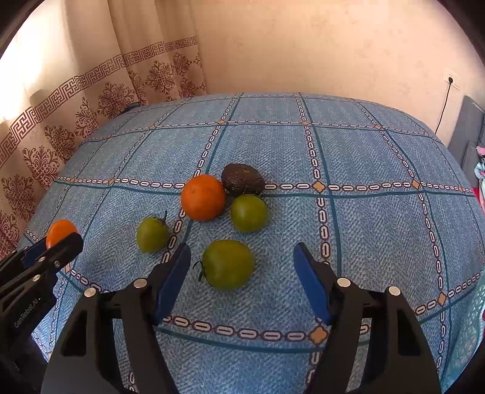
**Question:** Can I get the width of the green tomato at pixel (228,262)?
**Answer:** 33 millimeters wide.

